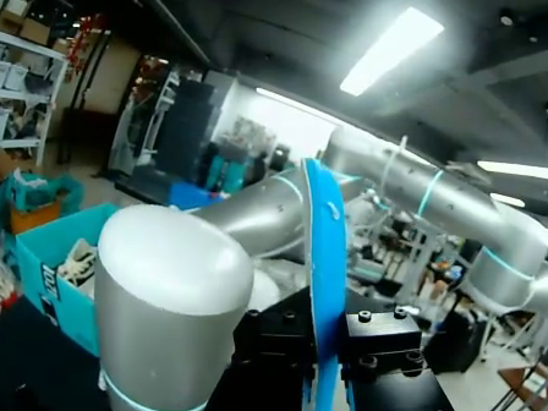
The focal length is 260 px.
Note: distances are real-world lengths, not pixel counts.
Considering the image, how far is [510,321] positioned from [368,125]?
13.411ft

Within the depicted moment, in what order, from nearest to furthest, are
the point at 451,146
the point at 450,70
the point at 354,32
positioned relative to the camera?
the point at 450,70 → the point at 354,32 → the point at 451,146

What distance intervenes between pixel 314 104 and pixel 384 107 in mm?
1232

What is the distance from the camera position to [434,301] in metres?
2.257

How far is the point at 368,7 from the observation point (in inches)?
73.56

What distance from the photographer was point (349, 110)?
425.4cm

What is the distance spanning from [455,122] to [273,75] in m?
3.246

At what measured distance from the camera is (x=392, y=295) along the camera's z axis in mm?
2179

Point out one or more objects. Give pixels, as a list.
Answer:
- insole (325, 251)

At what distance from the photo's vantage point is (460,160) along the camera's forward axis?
4.096m

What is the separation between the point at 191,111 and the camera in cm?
185.7

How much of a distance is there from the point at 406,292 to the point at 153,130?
3919mm

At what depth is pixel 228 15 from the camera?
318.4 centimetres

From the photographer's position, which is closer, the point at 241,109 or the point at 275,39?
the point at 275,39

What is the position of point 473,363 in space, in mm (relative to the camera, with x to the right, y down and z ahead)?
(1903, 1681, 1661)

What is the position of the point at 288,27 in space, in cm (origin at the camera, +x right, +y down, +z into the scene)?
(7.5, -242.1, 294.3)

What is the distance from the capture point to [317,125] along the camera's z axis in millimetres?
4467

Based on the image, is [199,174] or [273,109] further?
[273,109]
